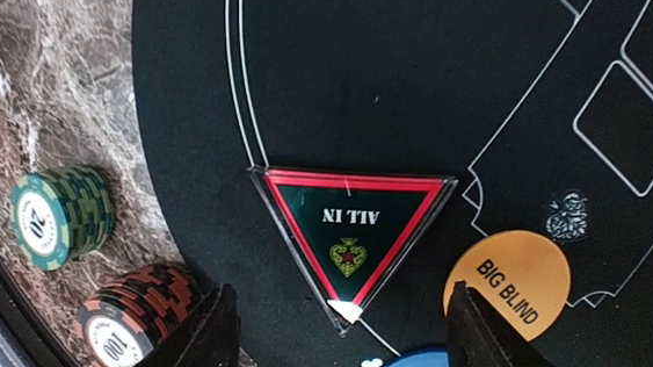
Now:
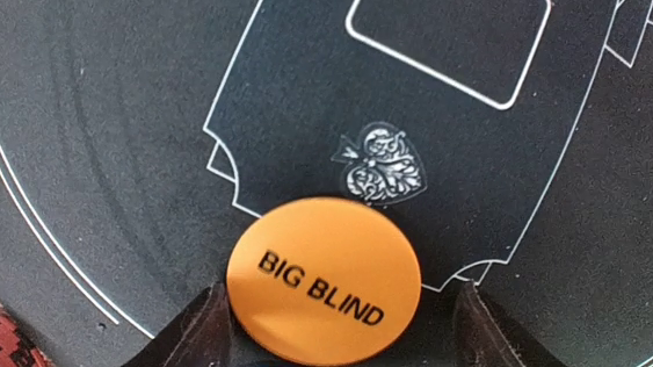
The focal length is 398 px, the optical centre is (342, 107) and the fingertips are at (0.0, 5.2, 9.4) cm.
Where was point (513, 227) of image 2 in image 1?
[624, 272]
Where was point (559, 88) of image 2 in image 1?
out of view
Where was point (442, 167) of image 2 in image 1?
[600, 225]
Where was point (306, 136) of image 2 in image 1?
[532, 189]
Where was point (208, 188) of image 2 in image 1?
[457, 209]
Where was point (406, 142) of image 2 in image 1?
[586, 205]
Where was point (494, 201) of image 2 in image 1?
[620, 253]
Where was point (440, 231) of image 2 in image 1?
[587, 266]
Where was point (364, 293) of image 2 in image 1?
[532, 299]
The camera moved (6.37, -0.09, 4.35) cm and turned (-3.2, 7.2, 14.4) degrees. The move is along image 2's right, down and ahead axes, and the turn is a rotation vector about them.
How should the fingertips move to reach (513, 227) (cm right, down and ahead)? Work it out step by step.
In image 1: (624, 272)
Lens distortion: too large to triangulate
Depth by eye ≈ 9.5 cm
Right of the camera ≈ 4.5 cm
Down from the camera ≈ 3.1 cm
From the fingertips = (right, down, depth) - fingertips = (4.5, 3.1, 9.5) - (0.0, 5.2, 9.4) = (4.5, -2.1, 0.1) cm
Between the fingers? maybe
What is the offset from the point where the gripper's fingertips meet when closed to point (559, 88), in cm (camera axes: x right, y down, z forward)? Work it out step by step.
In image 1: out of view, so can't triangulate
Depth by eye ≈ 9.3 cm
Right of the camera ≈ 5.7 cm
Down from the camera ≈ -0.5 cm
From the fingertips = (right, down, depth) - fingertips = (5.7, -0.5, 9.3) - (0.0, 5.2, 9.4) = (5.7, -5.7, -0.1) cm
Between the fingers? no
